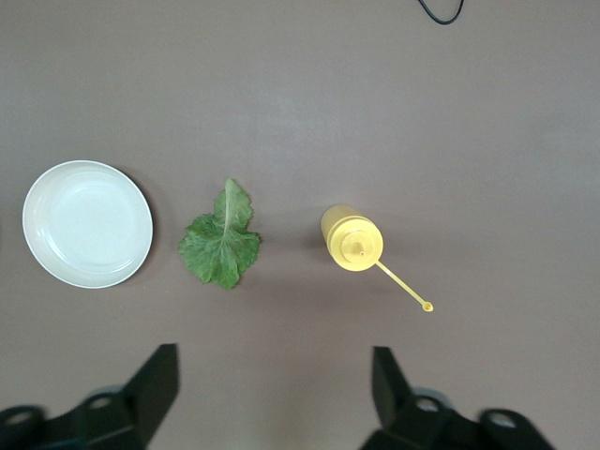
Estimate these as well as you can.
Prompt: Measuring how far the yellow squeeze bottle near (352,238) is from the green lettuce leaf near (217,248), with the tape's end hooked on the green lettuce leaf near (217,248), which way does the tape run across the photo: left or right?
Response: Right

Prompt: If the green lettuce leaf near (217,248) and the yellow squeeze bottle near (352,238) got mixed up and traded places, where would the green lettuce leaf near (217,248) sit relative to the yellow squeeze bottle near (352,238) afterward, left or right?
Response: Right

